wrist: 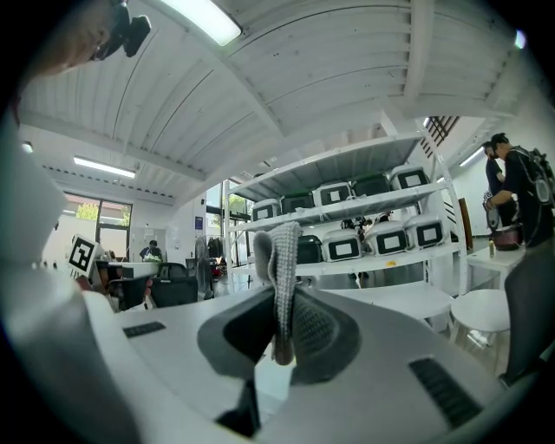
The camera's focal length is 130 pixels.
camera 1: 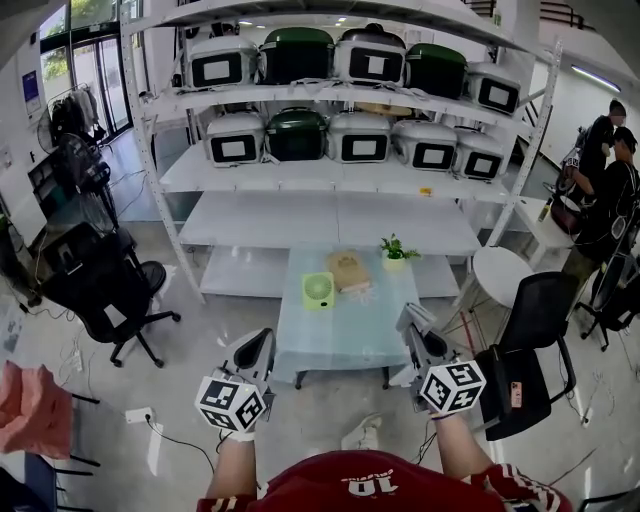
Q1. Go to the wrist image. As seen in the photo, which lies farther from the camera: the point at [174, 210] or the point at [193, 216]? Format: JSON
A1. {"result": "point at [193, 216]"}

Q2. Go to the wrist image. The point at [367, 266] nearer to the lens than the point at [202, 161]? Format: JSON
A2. {"result": true}

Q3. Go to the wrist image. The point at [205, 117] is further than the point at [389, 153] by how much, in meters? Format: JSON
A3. {"result_m": 0.44}

